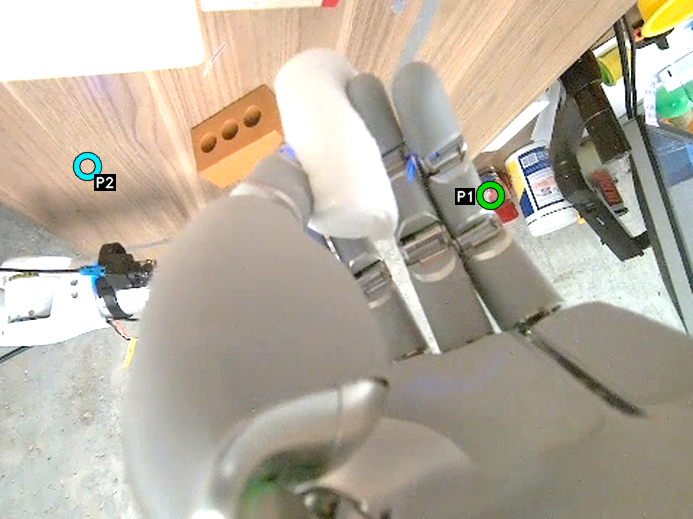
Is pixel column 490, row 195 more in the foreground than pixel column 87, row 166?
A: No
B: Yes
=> A
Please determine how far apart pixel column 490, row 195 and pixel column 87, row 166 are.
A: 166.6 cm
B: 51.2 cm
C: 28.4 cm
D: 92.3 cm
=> D
